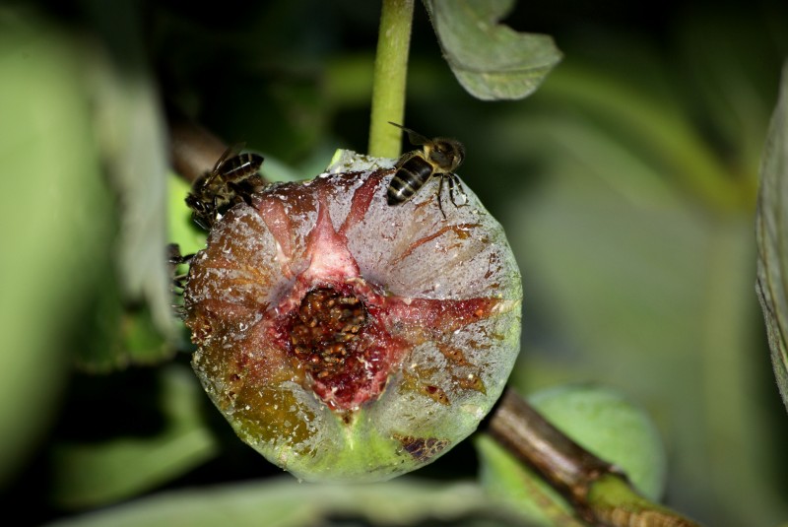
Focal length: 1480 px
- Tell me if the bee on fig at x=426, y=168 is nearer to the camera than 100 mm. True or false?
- False
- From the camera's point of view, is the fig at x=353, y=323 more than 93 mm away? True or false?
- True
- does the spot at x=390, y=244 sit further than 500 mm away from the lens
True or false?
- False
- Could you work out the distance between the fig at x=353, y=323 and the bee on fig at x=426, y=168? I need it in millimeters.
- My estimate is 26 mm.
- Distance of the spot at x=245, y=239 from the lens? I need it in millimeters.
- 217 mm.
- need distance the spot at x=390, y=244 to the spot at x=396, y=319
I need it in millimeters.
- About 11 mm apart.
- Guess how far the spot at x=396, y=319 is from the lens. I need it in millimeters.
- It's roughly 218 mm from the lens.
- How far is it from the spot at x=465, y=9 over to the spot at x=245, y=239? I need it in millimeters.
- Around 53 mm.
